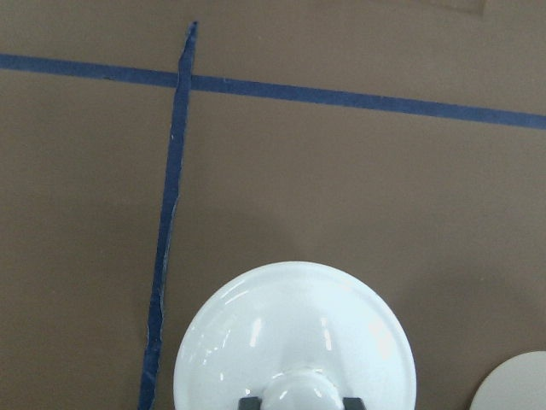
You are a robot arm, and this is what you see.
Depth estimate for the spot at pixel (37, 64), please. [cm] 24.5 centimeters.
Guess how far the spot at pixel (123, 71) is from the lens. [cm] 24.8 centimeters.
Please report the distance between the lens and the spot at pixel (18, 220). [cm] 23.5 centimeters.
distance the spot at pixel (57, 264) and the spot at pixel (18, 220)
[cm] 3.5 centimeters.
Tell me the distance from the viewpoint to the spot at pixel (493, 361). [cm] 24.3 centimeters.
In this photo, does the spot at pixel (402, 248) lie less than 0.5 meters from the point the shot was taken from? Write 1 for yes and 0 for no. 1
